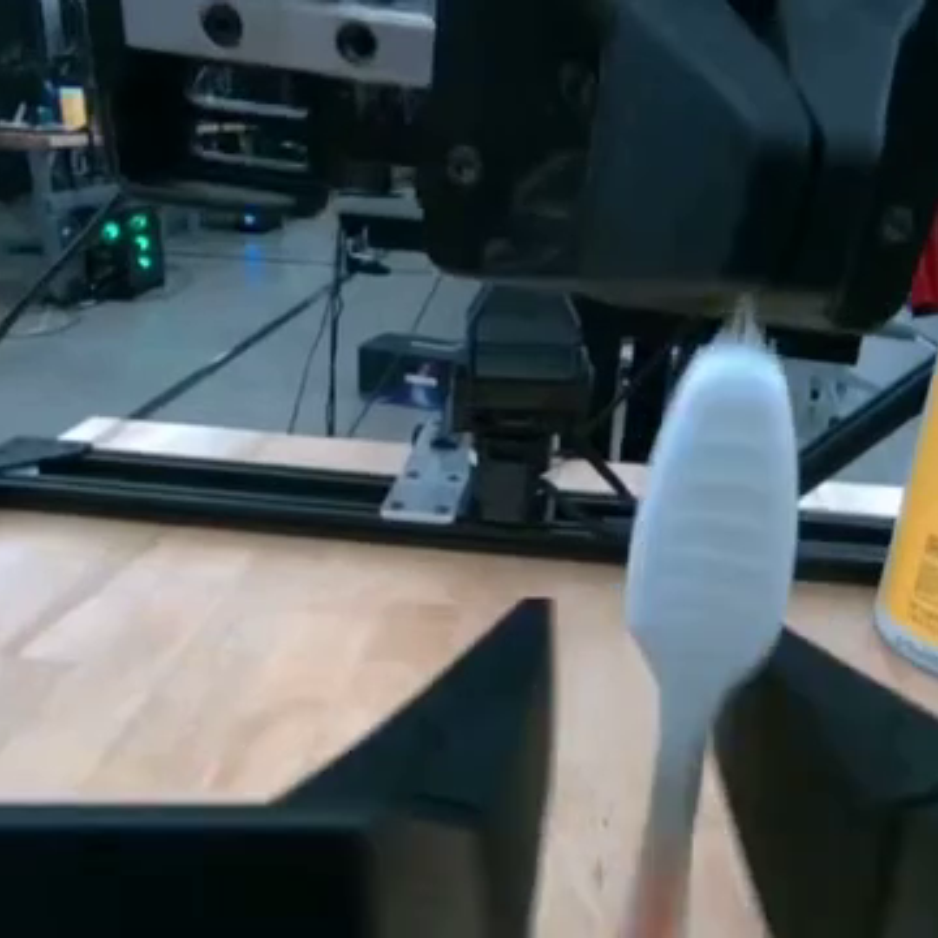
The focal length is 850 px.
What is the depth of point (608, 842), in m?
0.349
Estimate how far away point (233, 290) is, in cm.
470.7
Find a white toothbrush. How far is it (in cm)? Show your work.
Position in the image: (712, 543)
Endpoints: (629, 622), (771, 640)
Size in pixels = sqrt((771 - 629)^2 + (640 - 622)^2) = 143 px
Actual size ≈ 1.4 cm
Depth = focal length * actual size / size in pixels = 850 * 1.4 / 143 = 8.3 cm
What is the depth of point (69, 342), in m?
3.695
